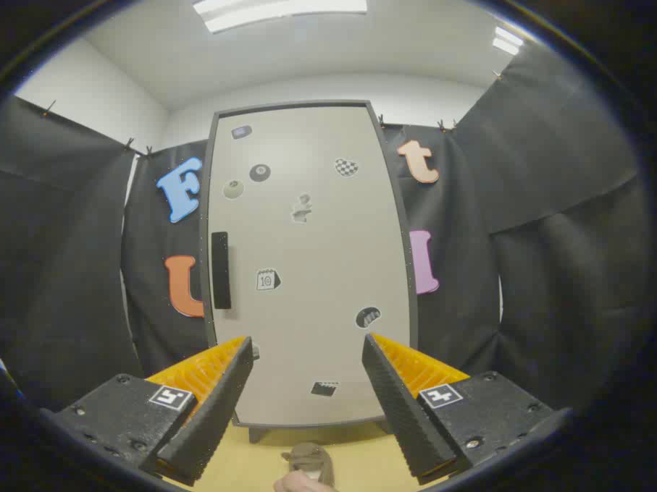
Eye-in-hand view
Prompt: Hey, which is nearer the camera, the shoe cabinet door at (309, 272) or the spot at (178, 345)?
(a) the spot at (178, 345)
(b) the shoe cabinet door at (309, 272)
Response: (b)

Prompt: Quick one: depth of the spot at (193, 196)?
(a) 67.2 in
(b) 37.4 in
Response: (b)

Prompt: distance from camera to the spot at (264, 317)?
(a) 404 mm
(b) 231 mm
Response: (a)

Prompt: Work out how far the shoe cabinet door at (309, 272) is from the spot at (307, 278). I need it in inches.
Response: 0.6 in.

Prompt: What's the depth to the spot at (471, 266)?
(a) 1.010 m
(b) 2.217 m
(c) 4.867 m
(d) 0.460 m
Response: (a)

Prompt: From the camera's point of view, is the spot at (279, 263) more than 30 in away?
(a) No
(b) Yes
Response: (a)

